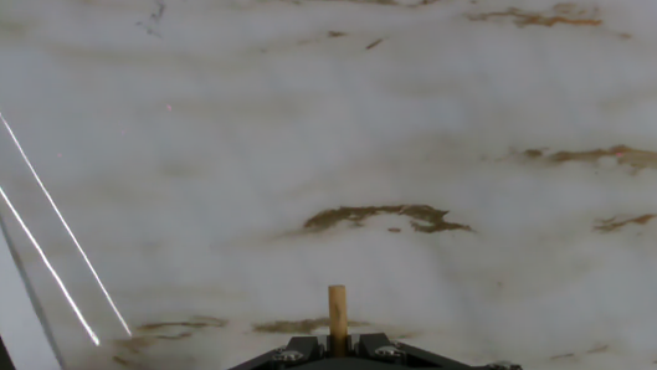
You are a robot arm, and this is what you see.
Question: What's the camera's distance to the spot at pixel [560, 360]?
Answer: 37.5cm.

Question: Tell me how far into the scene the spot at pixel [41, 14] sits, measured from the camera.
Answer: 34.0cm.

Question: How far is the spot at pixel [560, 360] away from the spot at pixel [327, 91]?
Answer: 24.0cm.

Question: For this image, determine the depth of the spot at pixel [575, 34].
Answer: 36.1cm.

